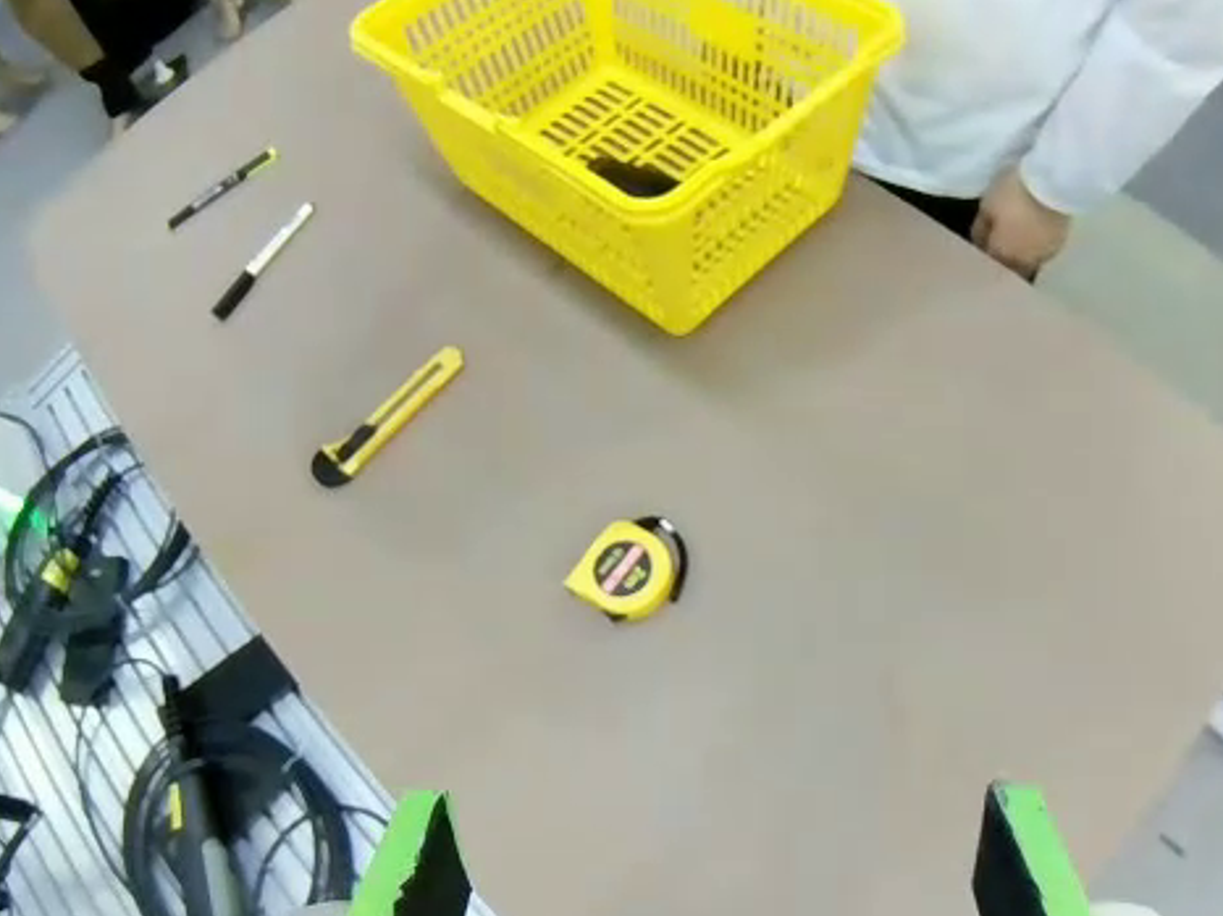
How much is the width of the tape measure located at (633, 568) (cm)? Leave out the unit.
6.5

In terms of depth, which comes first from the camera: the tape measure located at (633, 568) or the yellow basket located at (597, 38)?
tape measure

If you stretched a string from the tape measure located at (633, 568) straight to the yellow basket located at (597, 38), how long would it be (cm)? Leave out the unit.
50.4

